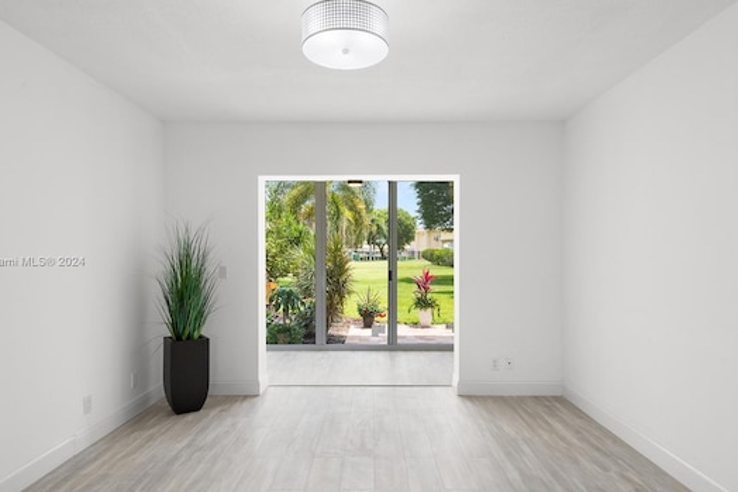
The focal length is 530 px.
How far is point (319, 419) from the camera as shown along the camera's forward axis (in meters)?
4.26

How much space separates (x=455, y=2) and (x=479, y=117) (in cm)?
229

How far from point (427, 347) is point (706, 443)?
4576mm

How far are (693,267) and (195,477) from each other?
3.18 metres

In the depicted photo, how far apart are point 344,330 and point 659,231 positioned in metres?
4.81

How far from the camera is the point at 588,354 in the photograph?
4506mm

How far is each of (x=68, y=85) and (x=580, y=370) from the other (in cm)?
457

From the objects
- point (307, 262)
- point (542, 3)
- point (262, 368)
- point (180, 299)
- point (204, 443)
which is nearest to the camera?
point (542, 3)

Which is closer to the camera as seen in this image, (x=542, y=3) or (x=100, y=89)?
(x=542, y=3)

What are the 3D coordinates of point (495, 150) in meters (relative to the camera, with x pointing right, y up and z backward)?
(1.20, 0.91, -5.09)

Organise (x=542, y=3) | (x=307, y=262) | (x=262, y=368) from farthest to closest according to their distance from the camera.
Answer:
(x=307, y=262), (x=262, y=368), (x=542, y=3)

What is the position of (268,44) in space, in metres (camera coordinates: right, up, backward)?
(-0.61, 1.22, -3.22)

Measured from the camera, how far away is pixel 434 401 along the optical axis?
4.82 m

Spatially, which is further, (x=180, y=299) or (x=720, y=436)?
(x=180, y=299)

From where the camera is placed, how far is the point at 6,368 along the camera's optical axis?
2810 millimetres

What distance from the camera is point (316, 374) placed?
5896 millimetres

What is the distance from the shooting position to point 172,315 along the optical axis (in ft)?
14.1

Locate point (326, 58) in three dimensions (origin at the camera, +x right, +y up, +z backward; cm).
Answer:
(-22, 96, -273)

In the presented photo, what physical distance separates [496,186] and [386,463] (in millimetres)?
2841

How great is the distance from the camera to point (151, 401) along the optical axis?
15.2 ft

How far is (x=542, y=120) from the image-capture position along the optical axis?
5.05m

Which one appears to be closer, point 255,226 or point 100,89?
point 100,89

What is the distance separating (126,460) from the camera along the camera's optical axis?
336 cm
